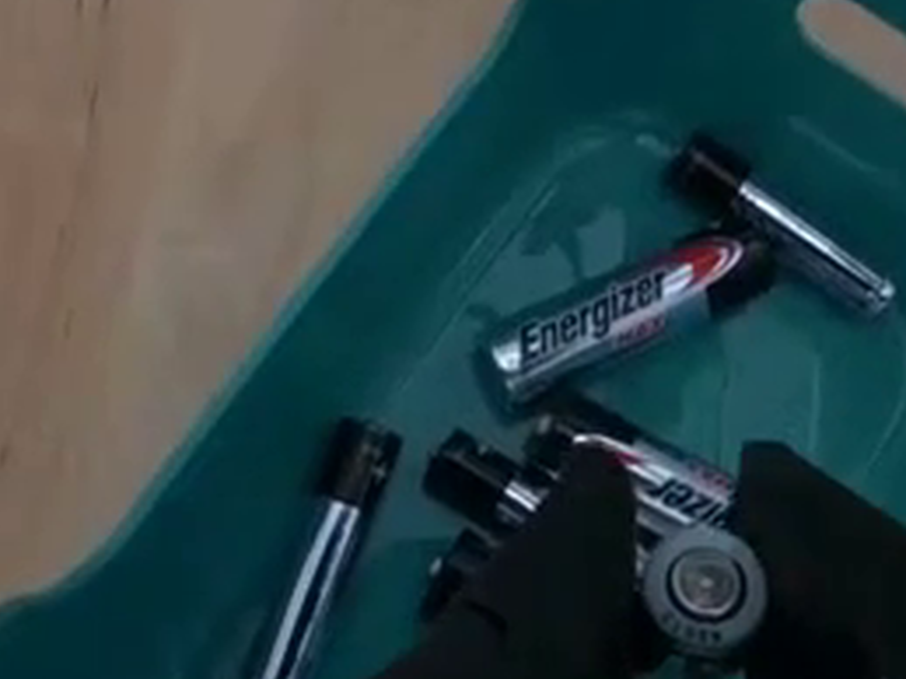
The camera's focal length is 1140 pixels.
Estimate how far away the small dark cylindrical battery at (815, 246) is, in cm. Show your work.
True size ≈ 4.3 cm
Edge pixels: (680, 154), (891, 298)
Size in pixels = √((891 − 680)² + (298 − 154)²) = 255 px
Distance from the camera = focal length × true size / size in pixels = 1140 × 4.3 / 255 = 19.2 cm
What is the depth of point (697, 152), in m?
0.191
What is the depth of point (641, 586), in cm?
8.6
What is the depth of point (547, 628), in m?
0.070
